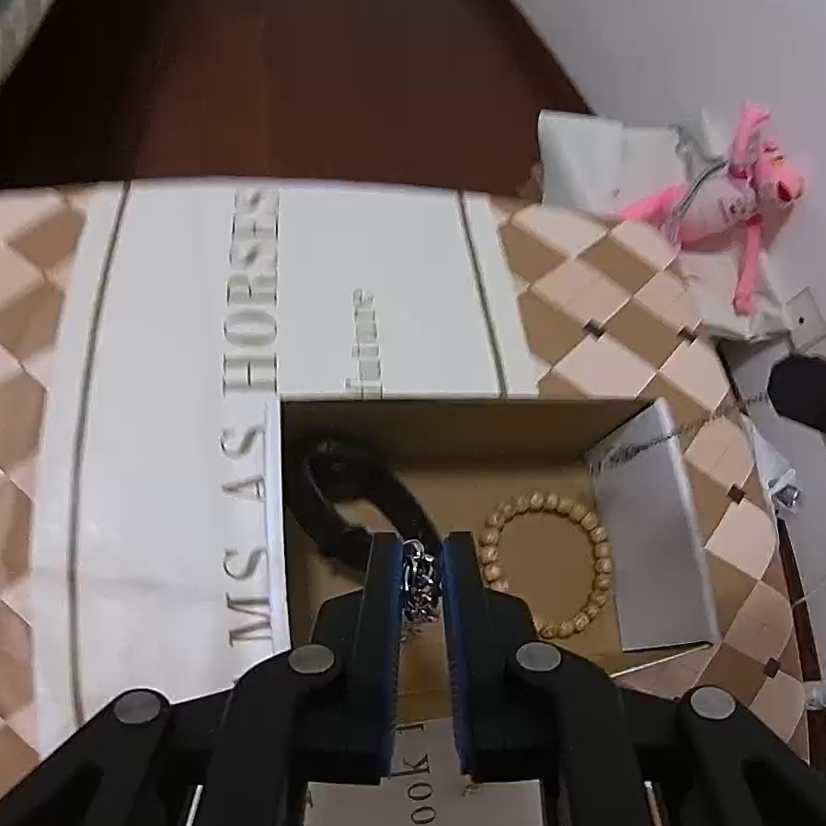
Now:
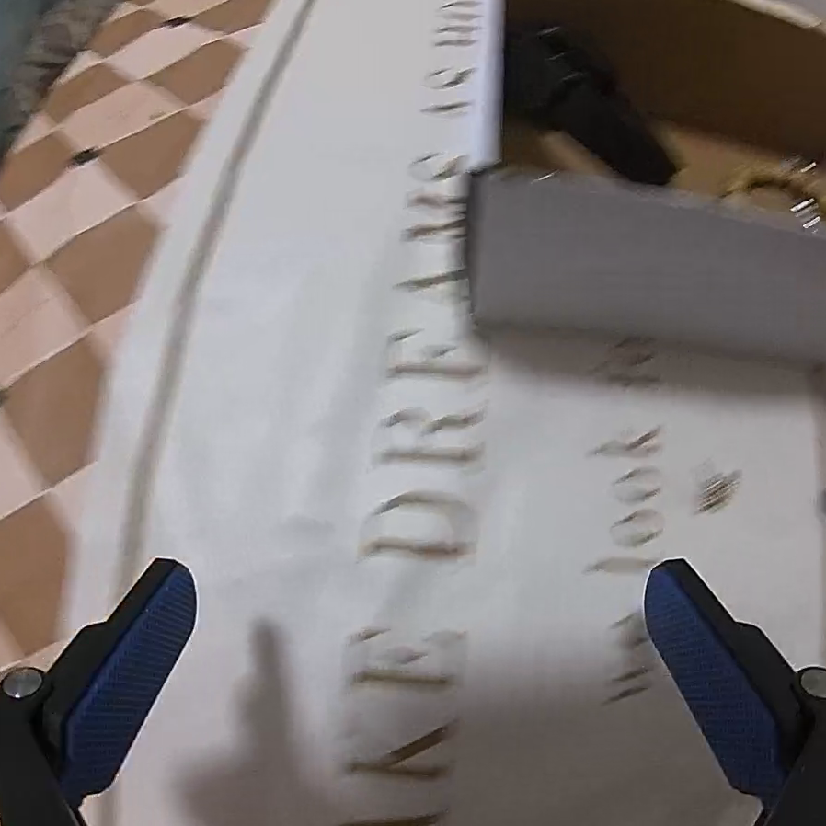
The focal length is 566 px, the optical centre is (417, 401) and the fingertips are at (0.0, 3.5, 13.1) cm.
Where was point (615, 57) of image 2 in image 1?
[383, 440]
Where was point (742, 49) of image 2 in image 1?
[505, 421]
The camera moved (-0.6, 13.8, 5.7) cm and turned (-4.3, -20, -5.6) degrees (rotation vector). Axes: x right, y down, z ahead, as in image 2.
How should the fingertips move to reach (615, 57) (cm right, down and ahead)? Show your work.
Same point in image 1: (383, 440)
Lens distortion: too large to triangulate
Depth by eye ~ 18.4 cm
Right of the camera ~ 7.9 cm
Down from the camera ~ -13.6 cm
Offset = (right, down, depth) - fingertips = (7.9, -13.6, 18.4) - (0.0, 3.5, 13.1) = (7.9, -17.1, 5.3) cm
Between the fingers? no
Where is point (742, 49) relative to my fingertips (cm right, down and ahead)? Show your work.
Same point in image 1: (505, 421)
Lens distortion: too large to triangulate
Depth by eye ~ 16.4 cm
Right of the camera ~ 12.9 cm
Down from the camera ~ -14.0 cm
Offset = (right, down, depth) - fingertips = (12.9, -14.0, 16.4) - (0.0, 3.5, 13.1) = (12.9, -17.5, 3.3) cm
Between the fingers? no
